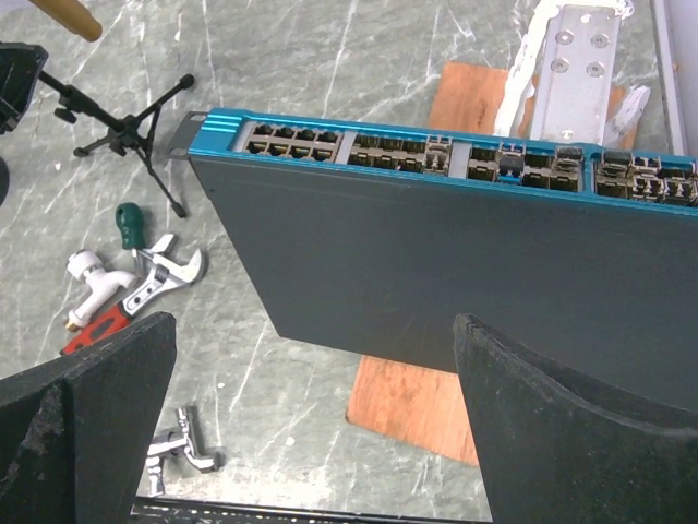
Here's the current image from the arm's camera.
Q1. From the camera, how far is the network switch @ x=513, y=274?
A1. 0.316 meters.

Q2. What's the depth of the point at x=184, y=253 in this frame?
A2. 0.602 meters.

Q3. What is the distance between the camera and the point at x=662, y=240?
A3. 0.254 meters.

